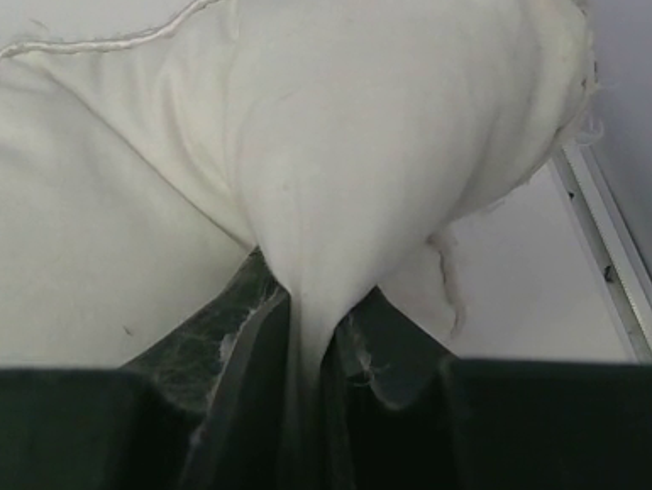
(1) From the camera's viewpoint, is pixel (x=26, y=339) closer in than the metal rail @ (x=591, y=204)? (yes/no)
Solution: yes
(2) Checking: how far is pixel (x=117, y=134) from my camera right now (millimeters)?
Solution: 212
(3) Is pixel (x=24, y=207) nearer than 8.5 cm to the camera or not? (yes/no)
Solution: no
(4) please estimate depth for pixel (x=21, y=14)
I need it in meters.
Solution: 0.406
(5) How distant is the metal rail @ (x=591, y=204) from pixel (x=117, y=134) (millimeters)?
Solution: 289
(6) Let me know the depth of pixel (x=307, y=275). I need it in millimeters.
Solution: 109
